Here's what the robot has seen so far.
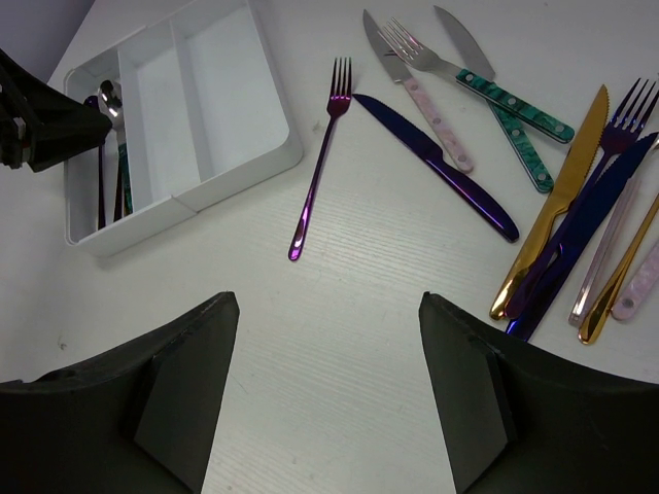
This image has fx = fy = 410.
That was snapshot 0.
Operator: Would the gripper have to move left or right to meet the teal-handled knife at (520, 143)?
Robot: Right, that's it.
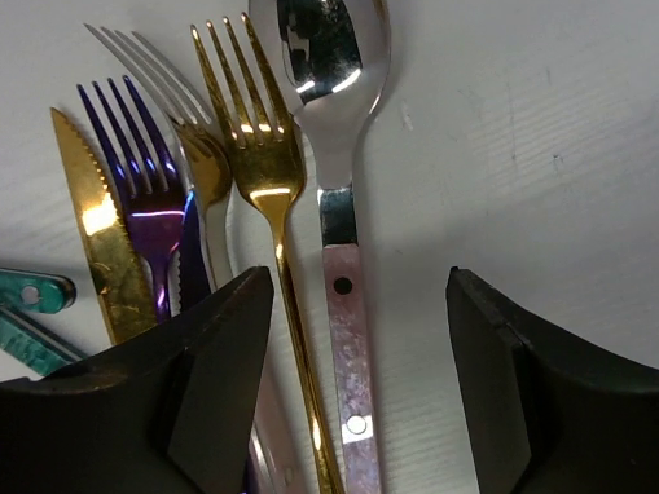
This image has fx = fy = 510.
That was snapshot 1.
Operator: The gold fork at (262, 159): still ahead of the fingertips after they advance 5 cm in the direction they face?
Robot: Nope.
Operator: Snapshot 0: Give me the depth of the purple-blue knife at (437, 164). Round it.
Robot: I'd estimate 35 cm.
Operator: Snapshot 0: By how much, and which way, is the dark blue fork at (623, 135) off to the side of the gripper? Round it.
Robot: Looks like 23 cm right.
